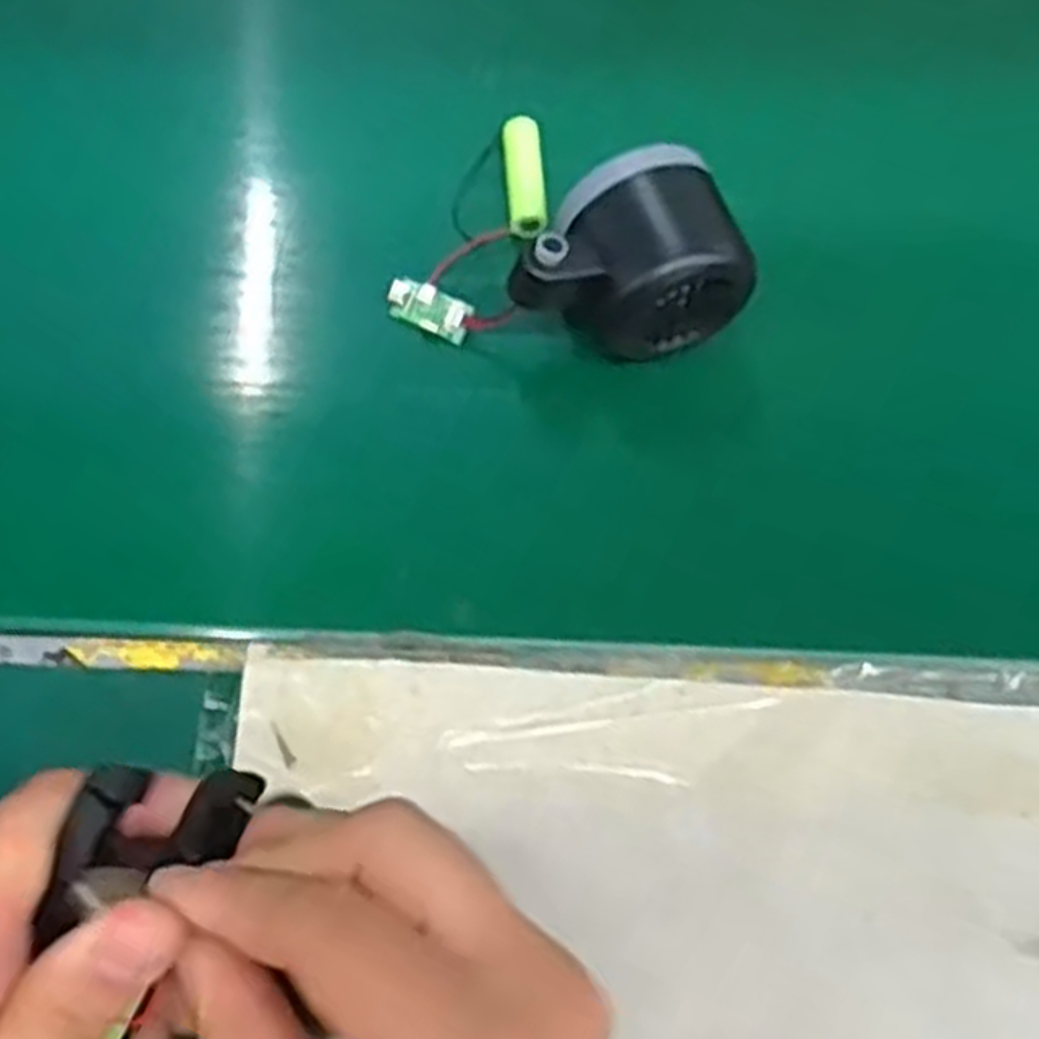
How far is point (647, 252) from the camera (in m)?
0.394
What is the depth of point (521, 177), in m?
0.462
